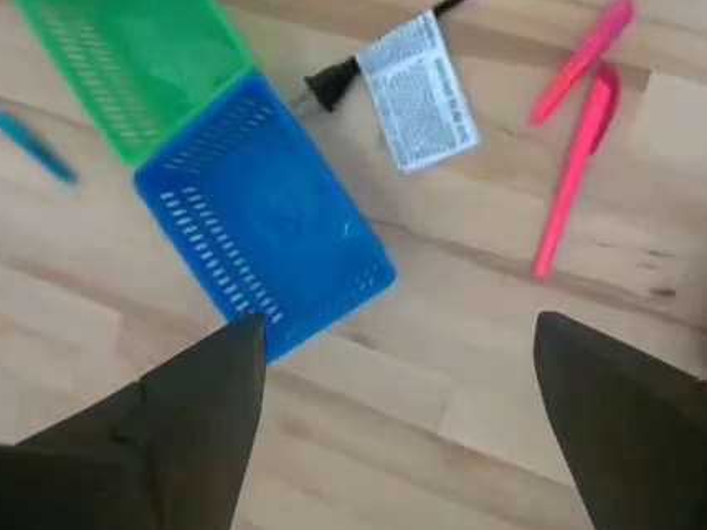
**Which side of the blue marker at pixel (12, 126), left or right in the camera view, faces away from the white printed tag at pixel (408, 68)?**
left

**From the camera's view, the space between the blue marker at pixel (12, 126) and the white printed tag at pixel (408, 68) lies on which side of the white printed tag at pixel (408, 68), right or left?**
left

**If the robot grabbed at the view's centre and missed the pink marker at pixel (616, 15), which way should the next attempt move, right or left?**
right

